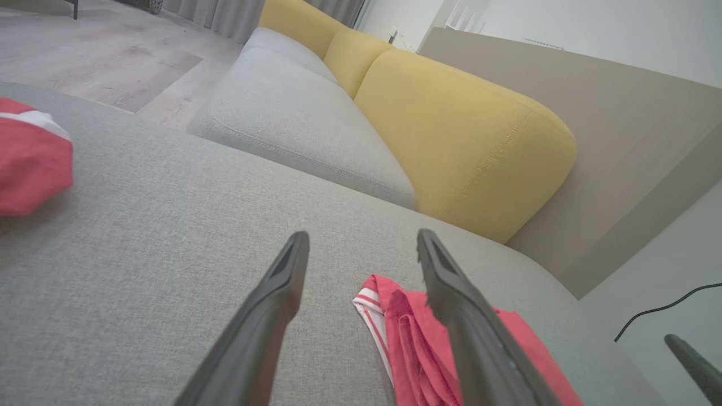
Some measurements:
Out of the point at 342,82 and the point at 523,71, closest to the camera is the point at 523,71.
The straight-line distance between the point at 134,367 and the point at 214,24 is 3.748 meters.
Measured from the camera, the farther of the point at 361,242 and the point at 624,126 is the point at 624,126.
